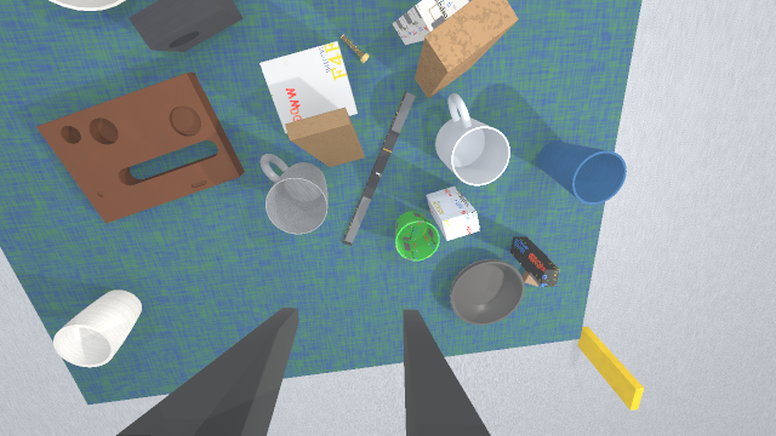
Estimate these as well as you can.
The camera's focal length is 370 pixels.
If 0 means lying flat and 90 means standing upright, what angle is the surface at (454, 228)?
0°

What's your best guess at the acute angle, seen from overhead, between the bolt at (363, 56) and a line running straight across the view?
43°

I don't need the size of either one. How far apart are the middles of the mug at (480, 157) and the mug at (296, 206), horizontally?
0.24m

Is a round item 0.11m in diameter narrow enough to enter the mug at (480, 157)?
No

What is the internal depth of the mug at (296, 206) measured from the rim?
0.10m

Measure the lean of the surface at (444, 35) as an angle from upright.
76°

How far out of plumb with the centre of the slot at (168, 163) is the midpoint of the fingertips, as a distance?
0.24m

